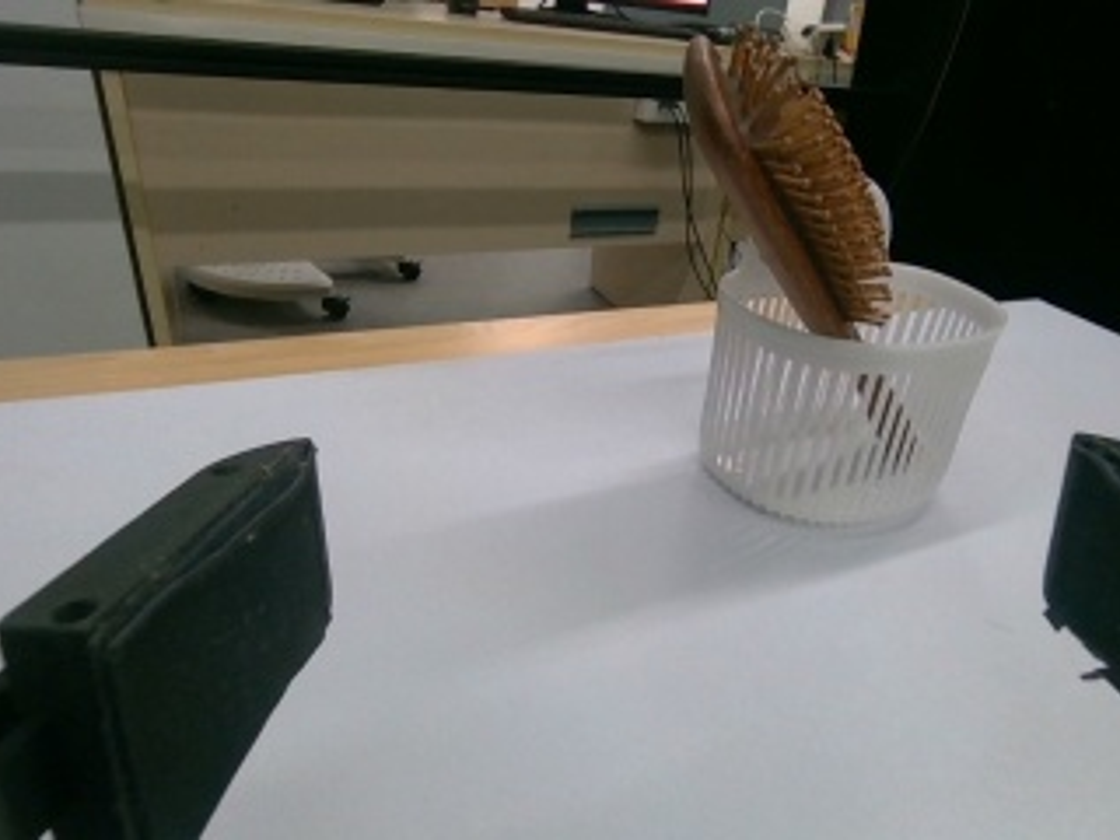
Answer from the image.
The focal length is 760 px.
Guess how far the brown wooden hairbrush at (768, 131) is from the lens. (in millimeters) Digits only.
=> 246
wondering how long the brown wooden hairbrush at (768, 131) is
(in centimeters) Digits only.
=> 11.0
